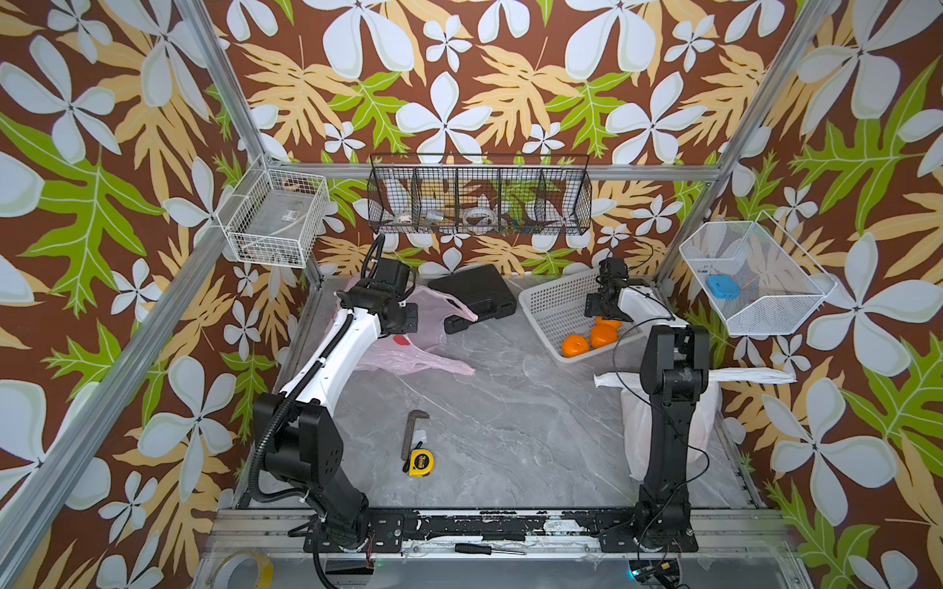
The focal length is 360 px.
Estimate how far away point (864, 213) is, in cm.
60.5
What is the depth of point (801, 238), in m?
0.72
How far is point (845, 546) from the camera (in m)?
0.64
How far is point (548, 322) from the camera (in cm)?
110.1
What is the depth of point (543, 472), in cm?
83.9
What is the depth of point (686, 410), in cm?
63.3
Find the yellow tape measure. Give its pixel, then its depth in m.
(422, 464), 0.823 m
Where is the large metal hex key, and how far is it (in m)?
(413, 415), 0.915 m
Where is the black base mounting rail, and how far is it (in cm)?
(615, 529), 74.7 cm
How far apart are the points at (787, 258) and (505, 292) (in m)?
0.67
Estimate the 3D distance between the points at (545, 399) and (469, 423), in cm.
21.3
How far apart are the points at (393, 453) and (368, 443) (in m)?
0.07
